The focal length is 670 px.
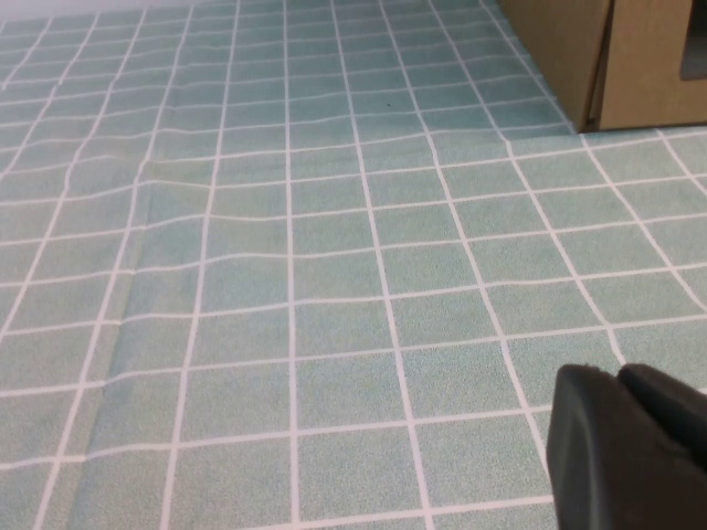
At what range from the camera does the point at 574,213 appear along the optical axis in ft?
1.23

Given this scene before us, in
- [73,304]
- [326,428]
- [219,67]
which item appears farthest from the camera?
[219,67]

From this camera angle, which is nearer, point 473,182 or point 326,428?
point 326,428

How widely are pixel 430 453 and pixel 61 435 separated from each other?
150 millimetres

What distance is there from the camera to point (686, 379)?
28.2 cm

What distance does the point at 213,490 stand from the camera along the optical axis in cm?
25.3

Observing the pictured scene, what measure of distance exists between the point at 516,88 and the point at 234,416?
0.34 meters

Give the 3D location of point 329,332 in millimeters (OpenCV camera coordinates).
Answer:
(-8, 28, 313)

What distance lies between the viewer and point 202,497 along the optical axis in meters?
0.25

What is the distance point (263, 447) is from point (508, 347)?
0.12 meters

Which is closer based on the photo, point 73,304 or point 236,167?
point 73,304

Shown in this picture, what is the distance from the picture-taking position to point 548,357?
29.5 centimetres

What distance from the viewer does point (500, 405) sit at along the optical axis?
276 mm

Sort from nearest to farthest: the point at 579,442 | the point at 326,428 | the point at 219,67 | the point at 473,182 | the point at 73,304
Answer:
the point at 579,442, the point at 326,428, the point at 73,304, the point at 473,182, the point at 219,67

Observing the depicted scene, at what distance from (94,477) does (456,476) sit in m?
0.14

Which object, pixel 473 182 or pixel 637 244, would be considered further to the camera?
pixel 473 182

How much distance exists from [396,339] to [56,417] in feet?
0.49

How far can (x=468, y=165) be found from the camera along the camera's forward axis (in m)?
0.42

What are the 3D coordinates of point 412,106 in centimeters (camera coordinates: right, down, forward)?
(4.8, -12.1, 48.4)

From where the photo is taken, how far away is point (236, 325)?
32.0 centimetres

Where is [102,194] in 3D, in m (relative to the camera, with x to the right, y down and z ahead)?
(-0.151, -0.049, 0.415)

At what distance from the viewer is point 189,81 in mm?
537

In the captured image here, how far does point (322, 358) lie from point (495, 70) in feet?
1.05
